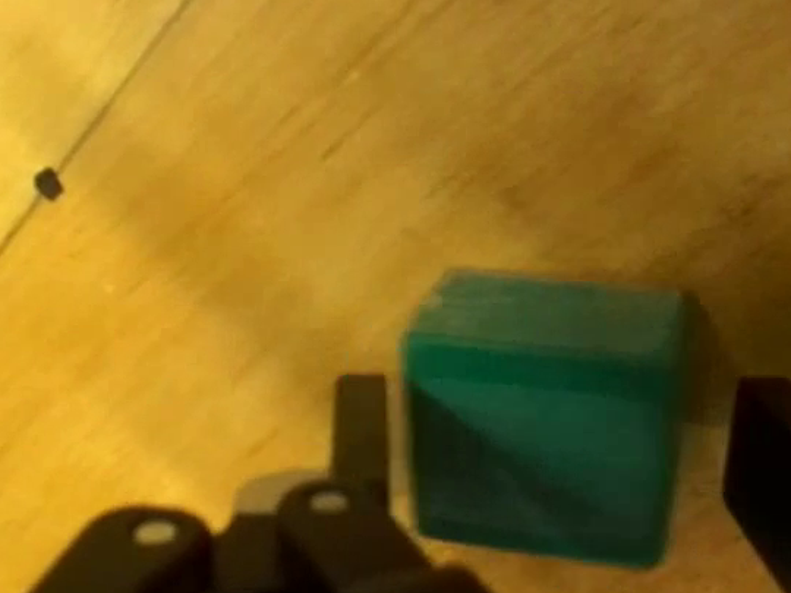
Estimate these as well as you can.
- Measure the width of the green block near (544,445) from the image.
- 4.0 centimeters
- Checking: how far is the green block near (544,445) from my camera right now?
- 15.5 centimeters
